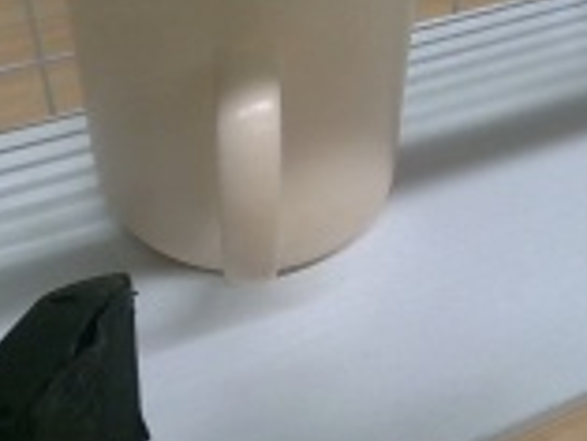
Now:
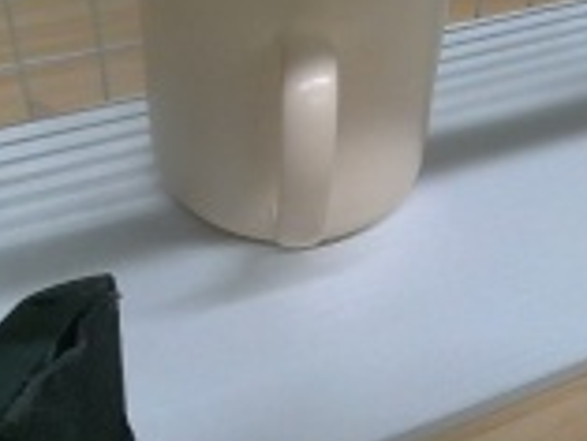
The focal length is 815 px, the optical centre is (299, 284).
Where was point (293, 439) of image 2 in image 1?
out of view
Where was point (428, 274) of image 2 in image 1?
[401, 303]
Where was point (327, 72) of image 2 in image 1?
[268, 97]
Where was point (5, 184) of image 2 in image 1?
out of view
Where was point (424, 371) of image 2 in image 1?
[397, 416]
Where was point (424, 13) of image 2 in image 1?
[385, 19]
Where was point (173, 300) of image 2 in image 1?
hidden
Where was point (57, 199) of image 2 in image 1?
out of view
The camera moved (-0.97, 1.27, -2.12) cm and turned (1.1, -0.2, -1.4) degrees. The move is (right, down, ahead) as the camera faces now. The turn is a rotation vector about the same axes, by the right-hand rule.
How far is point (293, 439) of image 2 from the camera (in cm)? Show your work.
Same point in image 1: out of view, so can't triangulate
Depth by eye ≈ 20.0 cm
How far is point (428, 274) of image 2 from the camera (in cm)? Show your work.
Same point in image 1: (401, 303)
Lens distortion: small
With the camera's turn undone = (401, 303) rotated by (-1.1, 0.2, 1.4) degrees = (403, 321)
Shift in y = 321 − 274 = 47 px
Pixels from centre = 321 − 284 = 37 px
Depth = (focal length × move down − pixels from centre × move ahead) ÷ shift = (815 × 1.27 − 37 × (-2.12)) ÷ 47 = (1035.05 − (-78.44)) ÷ 47 = 1113.49 ÷ 47 = 23.7 cm
